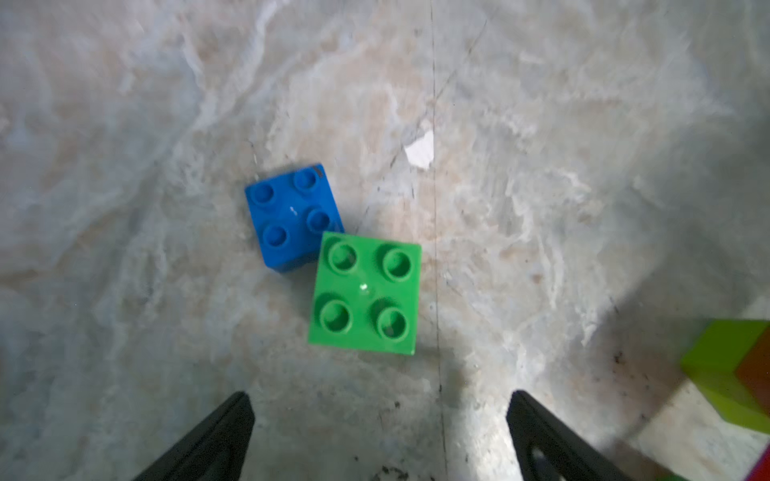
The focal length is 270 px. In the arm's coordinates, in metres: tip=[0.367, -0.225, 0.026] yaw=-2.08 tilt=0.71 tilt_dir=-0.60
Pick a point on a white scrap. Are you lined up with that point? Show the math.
White scrap: pixel (419, 152)
Going straight down, the gripper lands at: (376, 384)
Error right in the picture ≈ 0.023 m
Error up in the picture ≈ 0.103 m
Picture right, in the arm's axes = (cos(yaw), sin(yaw)) = (cos(-2.08), sin(-2.08)) = (-0.487, -0.873)
Picture up, in the arm's axes = (-sin(yaw), cos(yaw)) = (0.873, -0.487)
Move = error right · picture right + error up · picture up = 0.023 · (-0.487, -0.873) + 0.103 · (0.873, -0.487) = (0.079, -0.070) m
New position = tip + move = (0.367, -0.225) + (0.079, -0.070) = (0.446, -0.295) m
Distance to move = √(0.079² + (-0.070)²) = 0.106 m
Lined up (within 0.02 m)? 0.106 ≥ 0.02, so no
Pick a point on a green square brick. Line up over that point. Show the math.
Green square brick: pixel (365, 294)
Going straight down, the gripper lands at: (376, 384)
Error right in the picture ≈ -0.006 m
Error up in the picture ≈ 0.033 m
Picture right, in the arm's axes = (cos(yaw), sin(yaw)) = (cos(-2.08), sin(-2.08)) = (-0.487, -0.873)
Picture up, in the arm's axes = (-sin(yaw), cos(yaw)) = (0.873, -0.487)
Move = error right · picture right + error up · picture up = -0.006 · (-0.487, -0.873) + 0.033 · (0.873, -0.487) = (0.032, -0.011) m
New position = tip + move = (0.367, -0.225) + (0.032, -0.011) = (0.399, -0.236) m
Distance to move = √(0.032² + (-0.011)²) = 0.034 m
Lined up before moving (within 0.02 m)? 0.034 ≥ 0.02, so no
